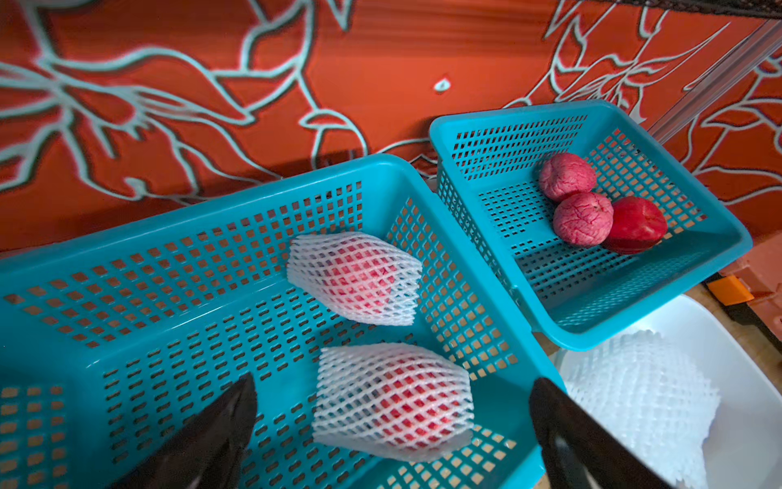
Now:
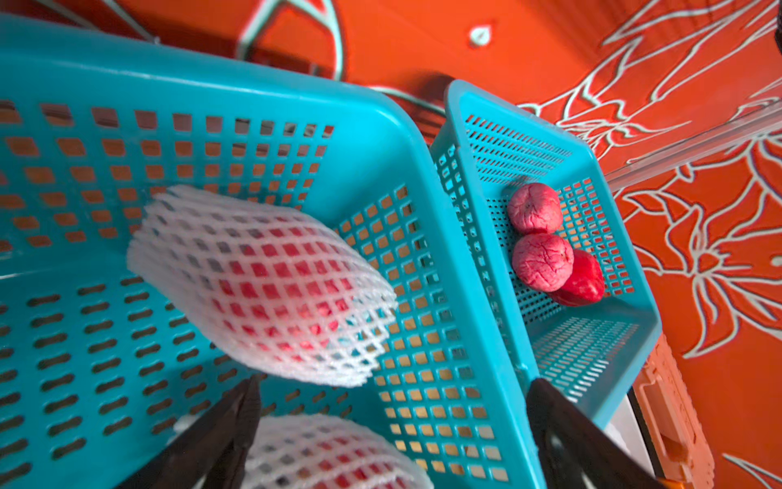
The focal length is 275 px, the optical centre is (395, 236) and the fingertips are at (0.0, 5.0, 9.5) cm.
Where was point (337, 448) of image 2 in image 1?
[396, 357]
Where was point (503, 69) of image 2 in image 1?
[473, 93]
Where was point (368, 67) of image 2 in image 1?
[380, 137]
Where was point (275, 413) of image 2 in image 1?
[367, 344]
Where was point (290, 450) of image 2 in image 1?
[372, 360]
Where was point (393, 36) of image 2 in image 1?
[387, 115]
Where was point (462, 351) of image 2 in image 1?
[467, 285]
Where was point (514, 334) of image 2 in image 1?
[505, 269]
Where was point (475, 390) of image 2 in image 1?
[481, 307]
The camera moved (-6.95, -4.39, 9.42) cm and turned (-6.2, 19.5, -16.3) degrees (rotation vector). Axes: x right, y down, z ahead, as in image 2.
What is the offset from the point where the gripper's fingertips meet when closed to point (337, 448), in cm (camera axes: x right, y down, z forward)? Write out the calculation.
Match in image 1: (396, 357)
Lens distortion: small
Corrected for the turn = (396, 357) rotated by (6.2, -19.5, 16.3) degrees = (270, 313)
Shift in y = 313 − 448 = -135 px
Pixels from centre = 313 − 236 = 77 px
Depth = (focal length × move down − pixels from centre × move ahead) / shift = (275 × (-4.39) − 77 × 9.42) / (-135) = (-1207.25 − 725.34) / (-135) = -1932.59 / (-135) = 14.3 cm
Right of the camera ≈ -3.1 cm
Down from the camera ≈ 10.4 cm
From the fingertips = (right, down, depth) − fingertips = (-3.1, 10.4, 14.3) − (0.0, 5.0, 9.5) = (-3.1, 5.4, 4.8) cm
Is that point where the fingertips would close? no
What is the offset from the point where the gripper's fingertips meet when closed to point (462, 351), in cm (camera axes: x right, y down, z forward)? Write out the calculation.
Match in image 1: (467, 285)
Lens distortion: small
Corrected for the turn = (467, 285) rotated by (6.2, -19.5, 16.3) degrees = (361, 259)
Shift in x = 361 − 462 = -101 px
Pixels from centre = 361 − 395 = -34 px
Depth = (focal length × move right − pixels from centre × move ahead) / shift = (275 × (-6.95) − (-34) × 9.42) / (-101) = (-1911.25 − (-320.28)) / (-101) = -1590.97 / (-101) = 15.8 cm
Right of the camera ≈ 3.9 cm
Down from the camera ≈ 6.1 cm
From the fingertips = (right, down, depth) − fingertips = (3.9, 6.1, 15.8) − (0.0, 5.0, 9.5) = (3.9, 1.1, 6.3) cm
Is that point where the fingertips would close? no
